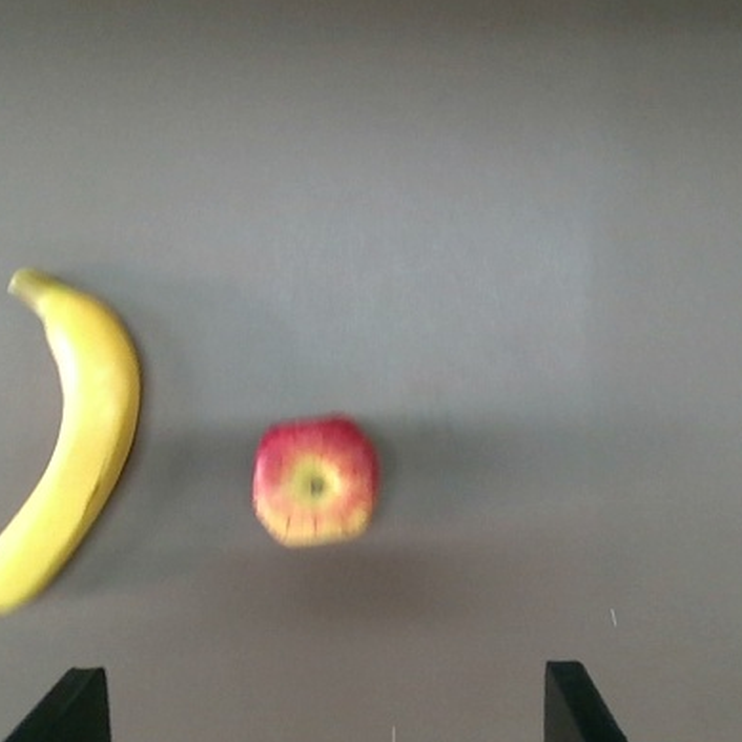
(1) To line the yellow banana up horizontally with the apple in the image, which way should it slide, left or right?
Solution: right
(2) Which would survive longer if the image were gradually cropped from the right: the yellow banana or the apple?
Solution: the yellow banana
